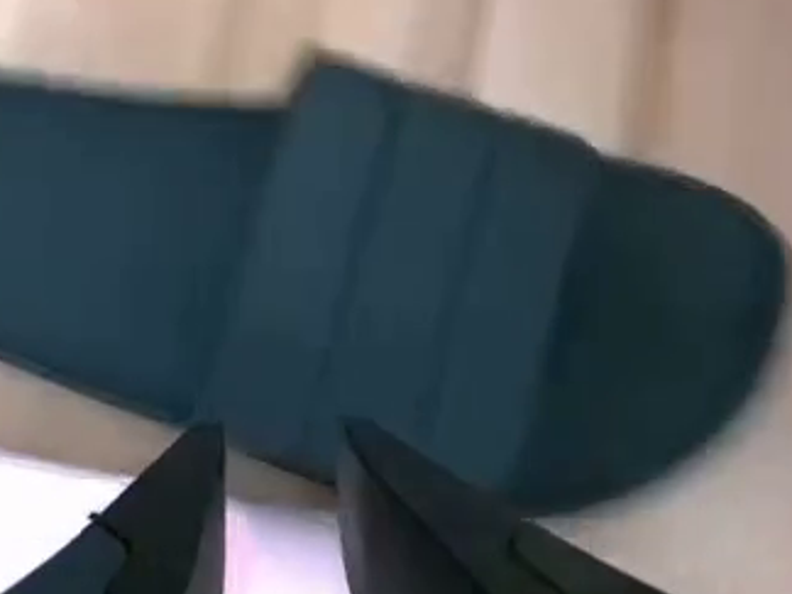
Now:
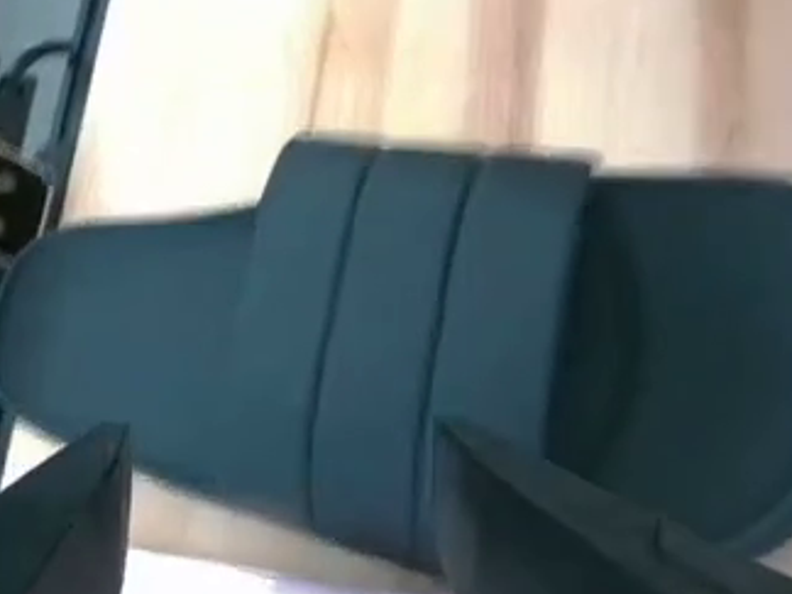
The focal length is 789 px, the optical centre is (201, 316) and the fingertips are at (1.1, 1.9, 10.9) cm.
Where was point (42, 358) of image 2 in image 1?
out of view
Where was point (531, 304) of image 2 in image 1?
[540, 279]
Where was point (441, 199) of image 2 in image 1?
[471, 160]
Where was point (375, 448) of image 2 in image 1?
[385, 399]
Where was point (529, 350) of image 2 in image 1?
[532, 323]
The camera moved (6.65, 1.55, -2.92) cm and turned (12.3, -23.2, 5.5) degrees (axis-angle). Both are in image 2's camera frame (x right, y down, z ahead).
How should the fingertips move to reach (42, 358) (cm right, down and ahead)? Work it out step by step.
Same point in image 1: out of view, so can't triangulate
Depth by eye ≈ 26.3 cm
Right of the camera = (x − centre x) × depth ÷ focal length = (42 − 201) × 26.3 ÷ 789 = -5.3 cm
Down from the camera = (y − centre y) × depth ÷ focal length = (358 − 316) × 26.3 ÷ 789 = 1.4 cm
From the fingertips = (right, down, depth) − fingertips = (-5.3, 1.4, 26.3) − (1.1, 1.9, 10.9) = (-6.4, -0.5, 15.4) cm
Would closing now pinch that exact spot? no
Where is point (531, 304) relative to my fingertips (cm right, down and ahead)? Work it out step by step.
Same point in image 1: (540, 279)
Lens distortion: small
Corrected for the turn = (540, 279) rotated by (-12.3, 23.2, -5.5) degrees = (1040, 405)
Parallax in x = 1040 − 531 = 509 px
Pixels from centre = 1040 − 201 = 839 px
Depth = (focal length × move right − pixels from centre × move ahead) ÷ parallax = (789 × 6.65 − 839 × (-2.92)) ÷ 509 = (5246.85 − (-2449.88)) ÷ 509 = 7696.73 ÷ 509 = 15.1 cm
Right of the camera = (x − centre x) × depth ÷ focal length = (531 − 201) × 15.1 ÷ 789 = 6.3 cm
Down from the camera = (y − centre y) × depth ÷ focal length = (304 − 316) × 15.1 ÷ 789 = -0.2 cm
From the fingertips = (right, down, depth) − fingertips = (6.3, -0.2, 15.1) − (1.1, 1.9, 10.9) = (5.2, -2.1, 4.2) cm
Would closing now pinch that exact spot? no
